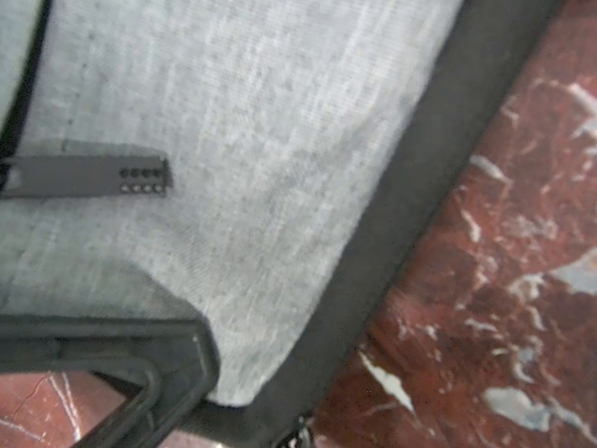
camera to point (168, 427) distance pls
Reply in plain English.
Estimated at 8.5 centimetres.
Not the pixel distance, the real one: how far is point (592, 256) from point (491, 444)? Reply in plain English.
Close to 4.4 centimetres.
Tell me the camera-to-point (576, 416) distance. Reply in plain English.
Approximately 8.4 centimetres.
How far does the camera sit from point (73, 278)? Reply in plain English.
I'd estimate 8.9 centimetres.
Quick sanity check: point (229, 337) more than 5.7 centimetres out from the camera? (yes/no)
Yes
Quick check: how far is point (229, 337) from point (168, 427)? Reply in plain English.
My estimate is 2.2 centimetres.
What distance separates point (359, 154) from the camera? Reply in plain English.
It's roughly 7.9 centimetres from the lens.
